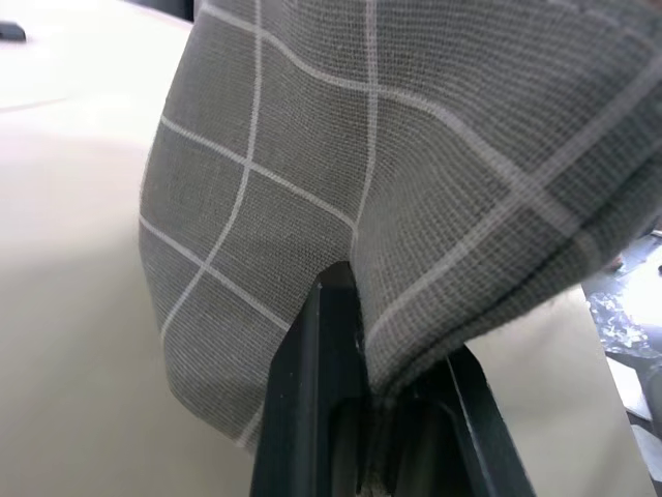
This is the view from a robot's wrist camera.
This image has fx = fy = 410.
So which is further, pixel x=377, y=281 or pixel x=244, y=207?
Pixel x=244, y=207.

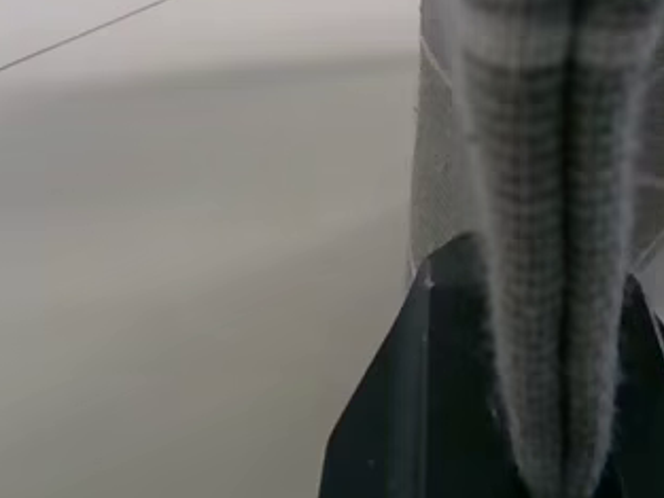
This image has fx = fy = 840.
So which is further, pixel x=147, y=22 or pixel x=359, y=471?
Pixel x=147, y=22.

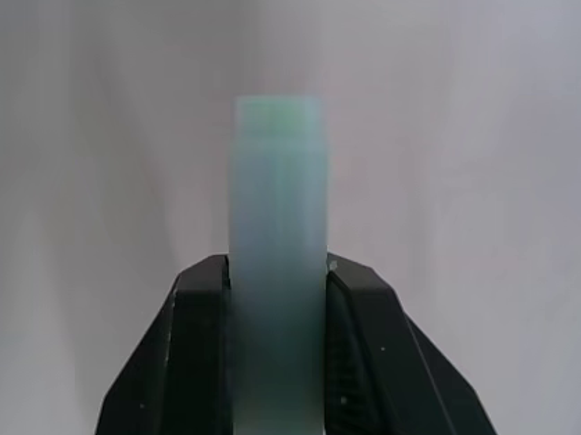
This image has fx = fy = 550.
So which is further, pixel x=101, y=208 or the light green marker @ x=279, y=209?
Pixel x=101, y=208.

